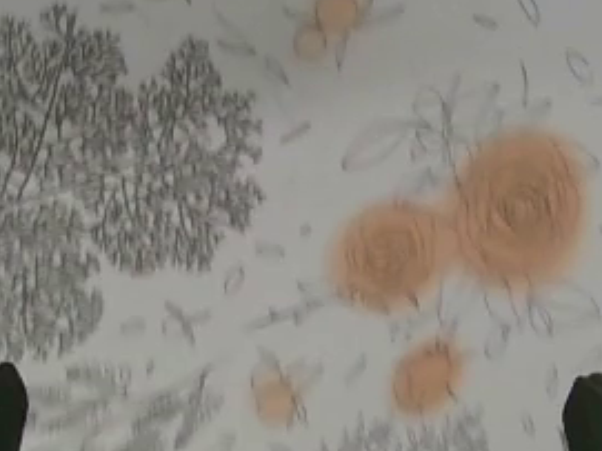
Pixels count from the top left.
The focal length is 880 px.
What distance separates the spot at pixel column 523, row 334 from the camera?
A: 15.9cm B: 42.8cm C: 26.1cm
C
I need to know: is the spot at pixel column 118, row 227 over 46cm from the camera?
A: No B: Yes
A
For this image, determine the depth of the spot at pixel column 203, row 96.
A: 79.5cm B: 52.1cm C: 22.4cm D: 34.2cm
C
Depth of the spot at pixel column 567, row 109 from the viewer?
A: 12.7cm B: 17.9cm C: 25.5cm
C
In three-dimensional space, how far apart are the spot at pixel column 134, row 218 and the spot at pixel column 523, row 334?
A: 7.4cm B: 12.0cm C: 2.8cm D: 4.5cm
B
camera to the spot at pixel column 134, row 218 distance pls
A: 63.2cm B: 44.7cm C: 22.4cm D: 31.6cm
C
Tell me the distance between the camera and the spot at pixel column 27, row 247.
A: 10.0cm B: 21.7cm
B
